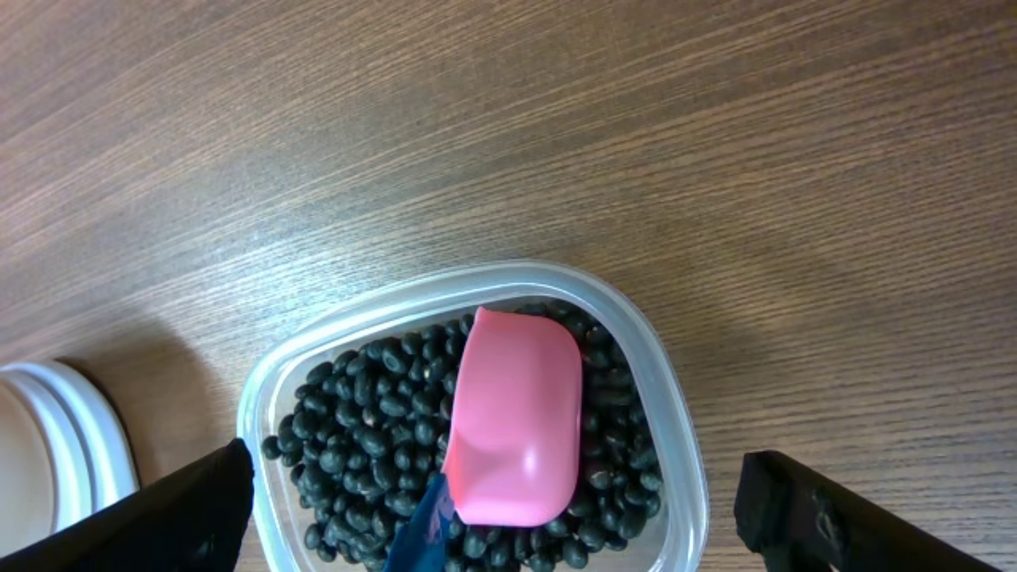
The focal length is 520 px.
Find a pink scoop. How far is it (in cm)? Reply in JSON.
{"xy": [512, 415], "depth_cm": 15.8}
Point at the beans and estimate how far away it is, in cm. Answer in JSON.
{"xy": [342, 426], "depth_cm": 19.8}
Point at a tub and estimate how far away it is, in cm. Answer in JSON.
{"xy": [680, 437], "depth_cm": 14.5}
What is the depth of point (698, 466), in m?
0.145
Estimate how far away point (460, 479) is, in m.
0.154
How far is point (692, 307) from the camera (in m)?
0.208
